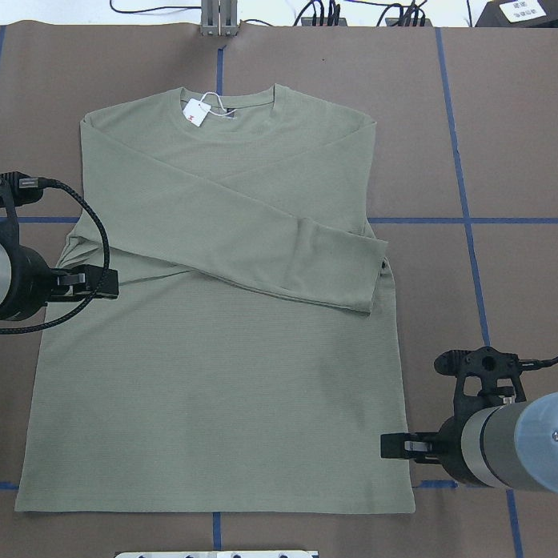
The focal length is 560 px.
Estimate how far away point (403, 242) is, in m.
0.89
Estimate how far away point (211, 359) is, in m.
0.82
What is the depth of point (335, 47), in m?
1.03
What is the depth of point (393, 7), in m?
1.19
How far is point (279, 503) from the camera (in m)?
0.74
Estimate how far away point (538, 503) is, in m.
0.76
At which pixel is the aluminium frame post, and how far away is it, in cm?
(218, 18), 99.1 cm
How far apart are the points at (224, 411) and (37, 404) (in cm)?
26.4
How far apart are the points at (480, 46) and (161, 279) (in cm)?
73.2
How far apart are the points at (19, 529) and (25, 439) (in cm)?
11.4
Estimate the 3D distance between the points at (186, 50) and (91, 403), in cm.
64.9
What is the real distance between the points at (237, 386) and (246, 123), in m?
0.45
